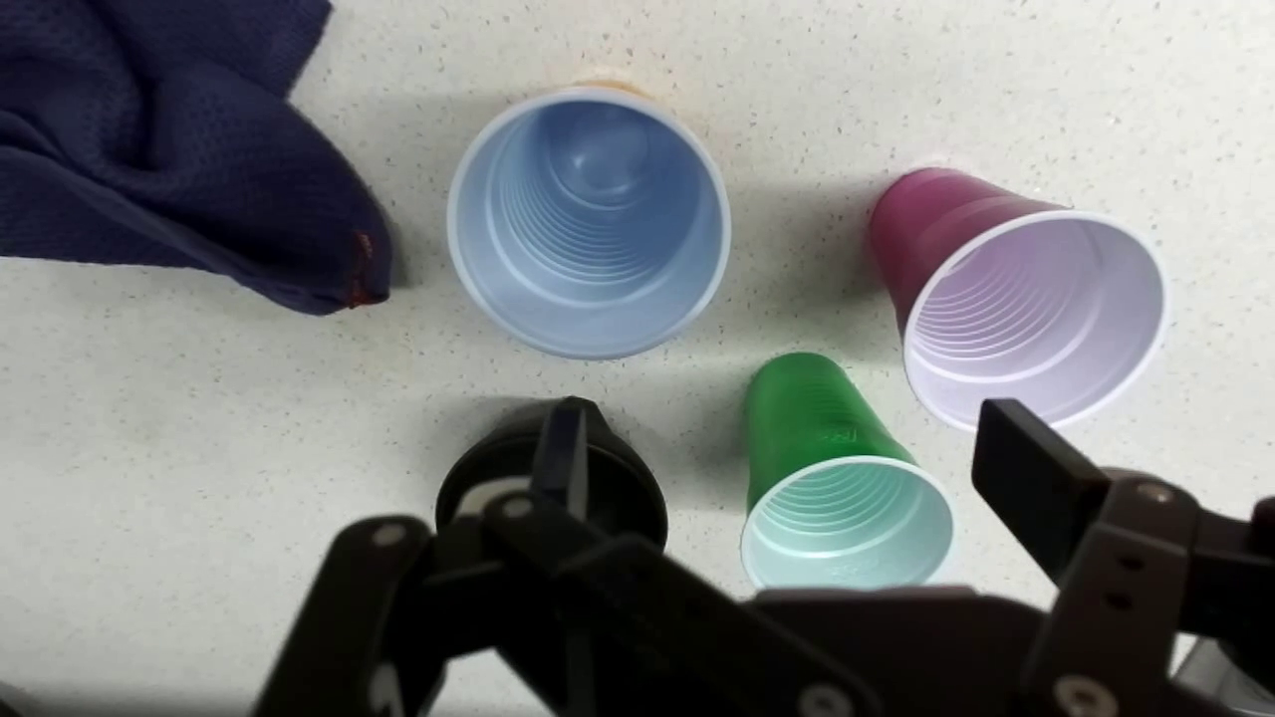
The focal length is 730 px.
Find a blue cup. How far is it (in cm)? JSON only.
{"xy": [586, 202], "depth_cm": 34.4}
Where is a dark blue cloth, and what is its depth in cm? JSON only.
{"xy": [170, 170], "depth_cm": 31.2}
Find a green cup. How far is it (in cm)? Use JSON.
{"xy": [852, 521], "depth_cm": 34.1}
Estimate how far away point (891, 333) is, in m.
0.399
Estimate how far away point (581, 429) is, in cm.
14.8
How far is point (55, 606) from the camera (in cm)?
52.4
